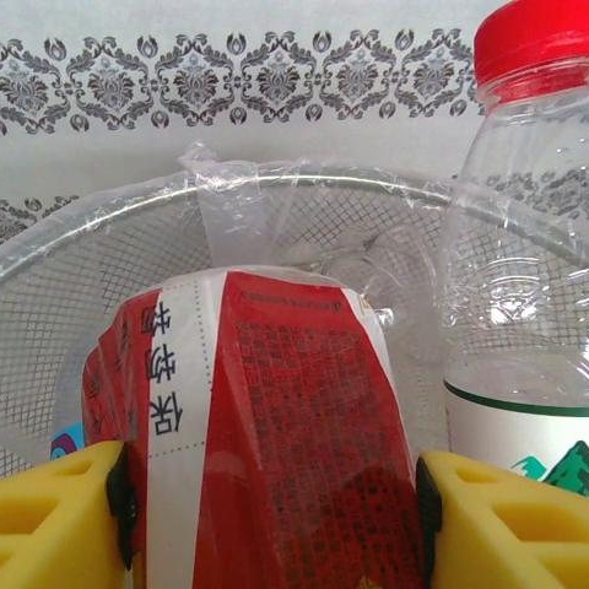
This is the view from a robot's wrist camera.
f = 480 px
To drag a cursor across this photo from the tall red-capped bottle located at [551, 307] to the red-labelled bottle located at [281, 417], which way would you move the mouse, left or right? Left.
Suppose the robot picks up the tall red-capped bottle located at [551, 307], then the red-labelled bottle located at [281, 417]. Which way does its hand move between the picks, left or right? Left.
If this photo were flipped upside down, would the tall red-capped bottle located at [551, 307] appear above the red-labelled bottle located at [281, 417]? No.
